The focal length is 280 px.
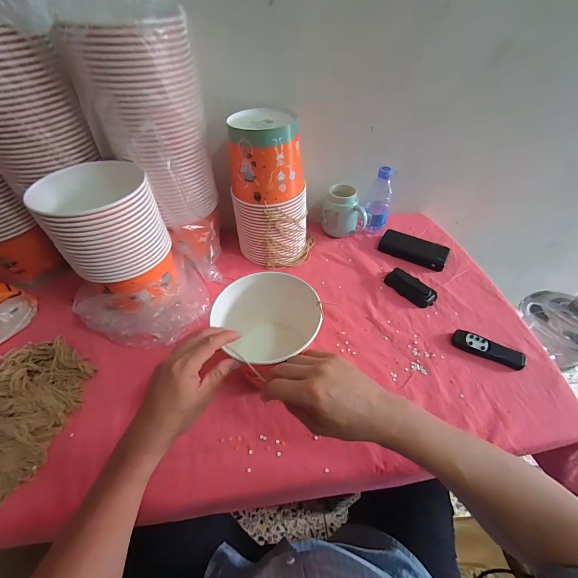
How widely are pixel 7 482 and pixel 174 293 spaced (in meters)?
0.340

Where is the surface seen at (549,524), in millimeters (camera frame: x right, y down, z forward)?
(250, 226, 271)

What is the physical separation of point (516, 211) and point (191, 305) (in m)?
1.646

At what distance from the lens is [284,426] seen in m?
0.437

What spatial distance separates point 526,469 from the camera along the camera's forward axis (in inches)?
12.07

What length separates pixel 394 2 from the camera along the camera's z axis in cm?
75.5

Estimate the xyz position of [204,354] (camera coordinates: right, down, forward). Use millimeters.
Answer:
(-102, 78, 340)

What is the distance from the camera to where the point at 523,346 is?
52.6 centimetres

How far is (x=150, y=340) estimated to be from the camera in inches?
20.93

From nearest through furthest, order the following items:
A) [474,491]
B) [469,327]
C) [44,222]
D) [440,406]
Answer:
[474,491]
[44,222]
[440,406]
[469,327]

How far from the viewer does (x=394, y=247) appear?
0.689 meters

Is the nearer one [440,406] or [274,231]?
[440,406]

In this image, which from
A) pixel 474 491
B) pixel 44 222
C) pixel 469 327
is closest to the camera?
pixel 474 491

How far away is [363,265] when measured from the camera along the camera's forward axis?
673 millimetres

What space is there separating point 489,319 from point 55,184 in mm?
820

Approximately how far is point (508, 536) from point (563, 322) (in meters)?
1.189

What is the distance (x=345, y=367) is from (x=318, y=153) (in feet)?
2.240

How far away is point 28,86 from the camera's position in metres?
0.406

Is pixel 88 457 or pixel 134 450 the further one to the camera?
pixel 88 457

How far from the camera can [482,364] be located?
0.509 metres

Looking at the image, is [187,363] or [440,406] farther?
[440,406]

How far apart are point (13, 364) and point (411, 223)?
92.3 centimetres

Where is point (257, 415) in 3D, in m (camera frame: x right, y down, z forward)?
(-0.050, 0.202, 0.452)
